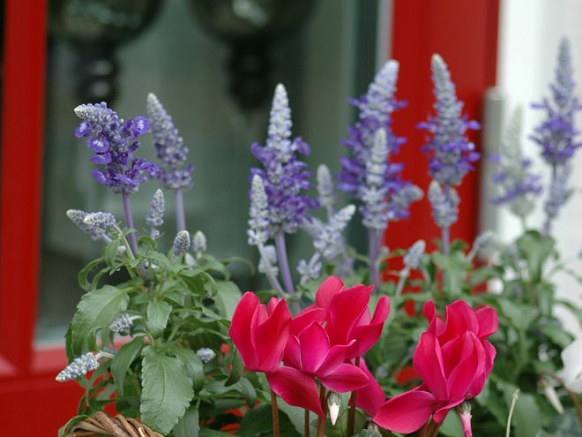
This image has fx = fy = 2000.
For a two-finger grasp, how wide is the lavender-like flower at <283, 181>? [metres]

0.038 m

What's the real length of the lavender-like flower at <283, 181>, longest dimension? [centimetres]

13.8 cm

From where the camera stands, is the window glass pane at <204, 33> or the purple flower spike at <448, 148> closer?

the purple flower spike

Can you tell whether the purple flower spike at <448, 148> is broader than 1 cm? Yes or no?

yes

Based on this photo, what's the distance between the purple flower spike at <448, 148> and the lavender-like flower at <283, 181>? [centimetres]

14.7 cm

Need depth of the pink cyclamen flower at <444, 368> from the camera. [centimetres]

116.8 cm

